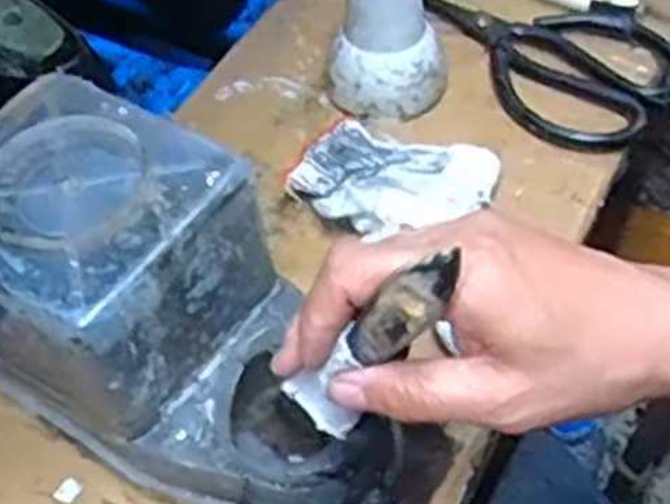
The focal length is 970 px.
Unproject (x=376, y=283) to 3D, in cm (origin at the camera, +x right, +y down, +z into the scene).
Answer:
(1.3, 1.0, 29.9)

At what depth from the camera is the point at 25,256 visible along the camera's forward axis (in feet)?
1.140

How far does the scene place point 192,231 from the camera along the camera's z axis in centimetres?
35.5

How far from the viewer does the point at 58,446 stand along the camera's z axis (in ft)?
1.390

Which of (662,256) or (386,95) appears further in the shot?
(662,256)

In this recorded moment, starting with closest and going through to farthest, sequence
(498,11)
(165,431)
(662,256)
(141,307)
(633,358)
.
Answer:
1. (633,358)
2. (141,307)
3. (165,431)
4. (498,11)
5. (662,256)

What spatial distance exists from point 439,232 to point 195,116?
283mm

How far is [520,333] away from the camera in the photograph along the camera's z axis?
0.294 metres

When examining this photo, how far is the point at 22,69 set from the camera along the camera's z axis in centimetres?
53.4

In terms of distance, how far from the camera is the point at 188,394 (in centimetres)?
39.5

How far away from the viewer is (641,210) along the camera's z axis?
954mm

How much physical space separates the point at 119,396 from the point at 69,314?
0.146ft

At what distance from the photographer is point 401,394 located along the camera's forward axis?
311 millimetres

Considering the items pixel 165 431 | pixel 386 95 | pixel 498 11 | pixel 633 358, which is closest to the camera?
pixel 633 358

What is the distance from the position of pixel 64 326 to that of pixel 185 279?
51 mm

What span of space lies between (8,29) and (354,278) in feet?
1.062

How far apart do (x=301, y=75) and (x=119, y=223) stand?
239 mm

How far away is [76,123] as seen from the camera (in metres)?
0.387

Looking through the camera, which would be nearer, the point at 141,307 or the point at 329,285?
the point at 329,285

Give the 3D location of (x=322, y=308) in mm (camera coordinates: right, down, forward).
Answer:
(-4, 18, 312)

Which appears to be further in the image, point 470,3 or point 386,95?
point 470,3

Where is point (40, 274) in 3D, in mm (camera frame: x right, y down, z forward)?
(-104, 8, 342)

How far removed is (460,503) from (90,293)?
179 millimetres
